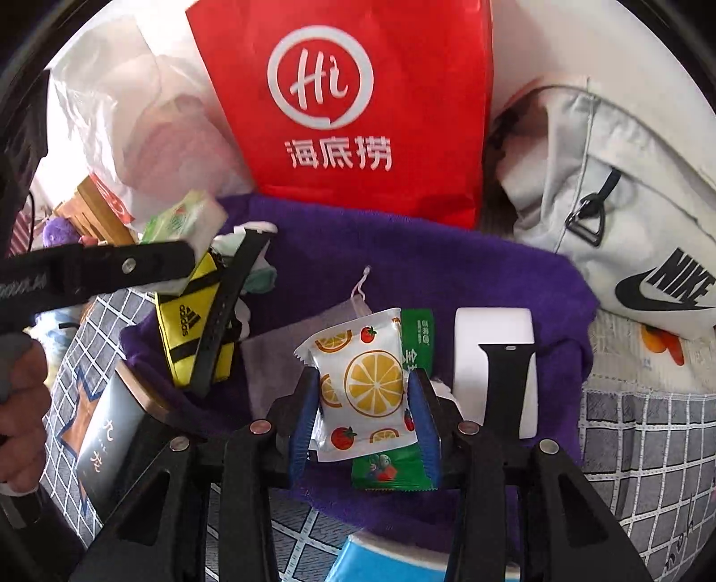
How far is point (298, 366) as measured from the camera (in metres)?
0.190

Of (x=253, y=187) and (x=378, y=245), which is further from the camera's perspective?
(x=253, y=187)

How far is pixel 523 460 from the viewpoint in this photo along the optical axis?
0.063m

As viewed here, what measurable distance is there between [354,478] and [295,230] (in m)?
0.221

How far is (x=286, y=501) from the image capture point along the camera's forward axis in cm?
14.3

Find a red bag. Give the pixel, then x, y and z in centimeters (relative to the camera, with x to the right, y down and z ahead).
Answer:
[353, 102], at (-0.7, -14.0, 15.4)

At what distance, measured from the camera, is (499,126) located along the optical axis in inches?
7.63

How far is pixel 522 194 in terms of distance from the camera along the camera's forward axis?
0.183 meters

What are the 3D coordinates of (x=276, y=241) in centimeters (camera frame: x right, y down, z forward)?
(-8.8, -6.4, 26.4)

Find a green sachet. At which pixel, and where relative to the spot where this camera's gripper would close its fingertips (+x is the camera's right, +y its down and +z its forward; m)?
[388, 470], offset (0.014, 0.062, 0.013)

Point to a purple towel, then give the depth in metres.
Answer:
(447, 278), 0.213 metres

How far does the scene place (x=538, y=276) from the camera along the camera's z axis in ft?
0.584

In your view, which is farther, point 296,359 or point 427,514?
point 296,359

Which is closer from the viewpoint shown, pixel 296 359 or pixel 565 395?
pixel 565 395

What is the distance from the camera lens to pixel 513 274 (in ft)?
0.622

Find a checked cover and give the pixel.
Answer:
(649, 447)

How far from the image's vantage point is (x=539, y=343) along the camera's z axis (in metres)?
0.156

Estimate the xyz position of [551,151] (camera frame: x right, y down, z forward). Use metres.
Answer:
(0.135, -0.111, 0.142)

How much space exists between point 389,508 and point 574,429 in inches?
4.58

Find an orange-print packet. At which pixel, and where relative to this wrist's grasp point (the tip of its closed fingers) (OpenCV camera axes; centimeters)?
(362, 381), offset (-0.2, -0.4, -1.5)

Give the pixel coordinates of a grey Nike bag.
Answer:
(627, 188)

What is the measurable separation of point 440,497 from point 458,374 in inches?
2.99

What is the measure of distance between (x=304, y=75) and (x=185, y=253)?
0.149m
